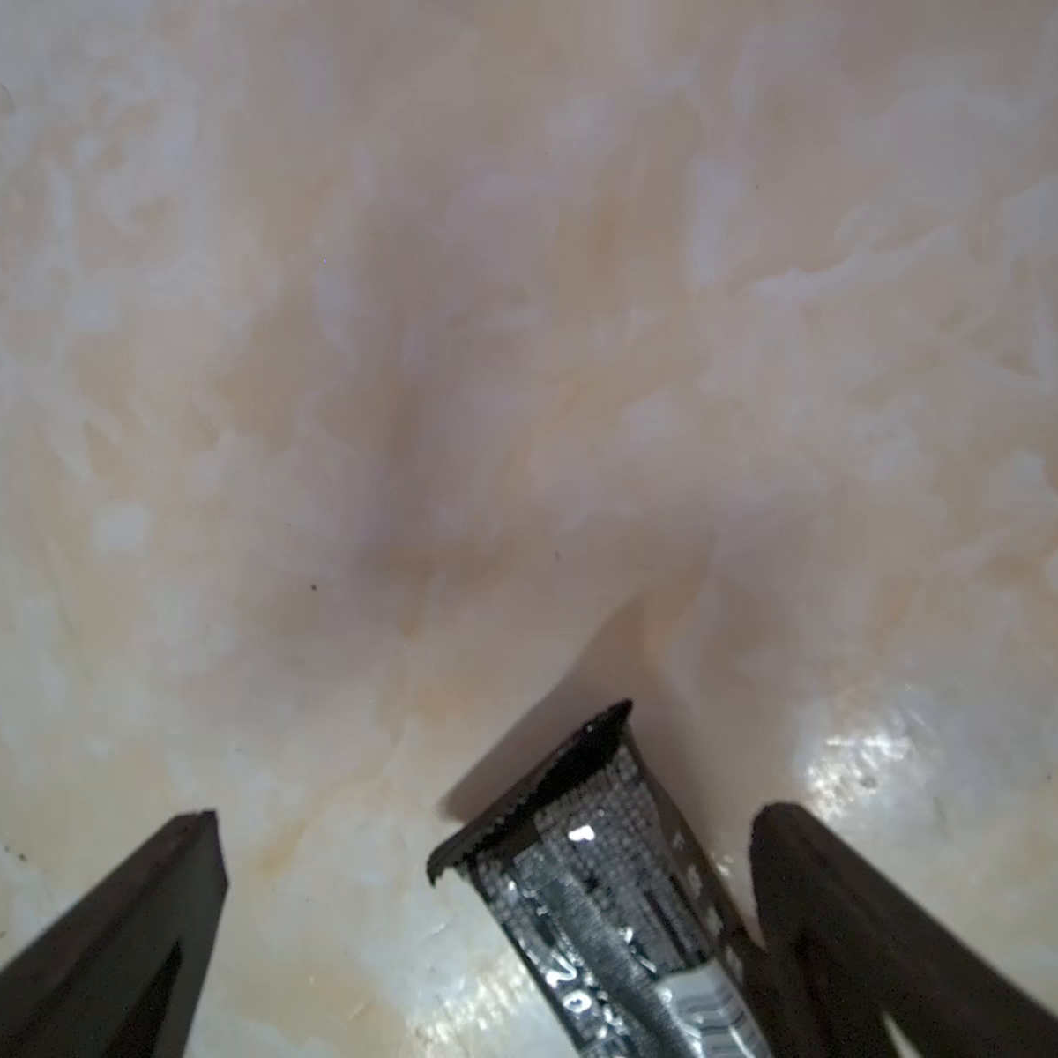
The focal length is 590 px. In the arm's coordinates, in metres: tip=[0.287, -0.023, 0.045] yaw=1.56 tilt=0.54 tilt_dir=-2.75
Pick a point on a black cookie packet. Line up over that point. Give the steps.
Black cookie packet: pixel (583, 861)
Going straight down, the gripper lands at: (507, 800)
Gap right in the picture ≈ 0.014 m
Gap up in the picture ≈ -0.009 m
Picture right, in the arm's axes = (cos(yaw), sin(yaw)) = (cos(1.56), sin(1.56)) = (0.011, 1.000)
Picture up, in the arm's axes = (-sin(yaw), cos(yaw)) = (-1.000, 0.011)
Move = gap right × picture right + gap up × picture up = 0.014 × (0.011, 1.000) + (-0.009) × (-1.000, 0.011) = (0.009, 0.014) m
New position = tip + move = (0.287, -0.023) + (0.009, 0.014) = (0.296, -0.009) m
Distance to move = √(0.009² + 0.014²) = 0.017 m
Lined up to begin with (within 0.02 m)? 0.017 < 0.02, so yes
